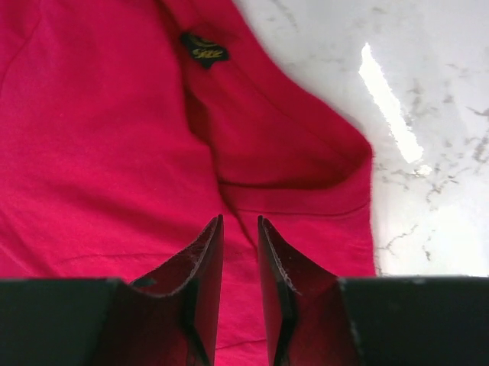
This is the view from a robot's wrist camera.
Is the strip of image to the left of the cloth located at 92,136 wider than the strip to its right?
no
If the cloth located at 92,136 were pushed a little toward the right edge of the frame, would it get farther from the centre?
no
